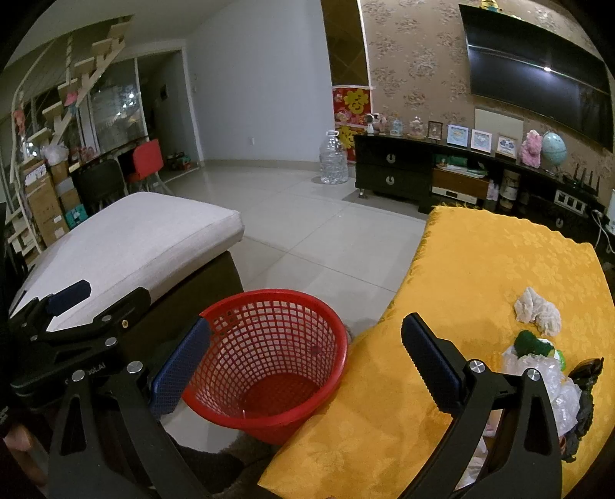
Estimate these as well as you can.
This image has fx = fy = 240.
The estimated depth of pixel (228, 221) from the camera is 0.540 meters.
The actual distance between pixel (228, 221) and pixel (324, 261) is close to 0.577 meters.
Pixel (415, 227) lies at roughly 1.185 meters from the camera.
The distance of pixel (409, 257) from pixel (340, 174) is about 1.073 meters.
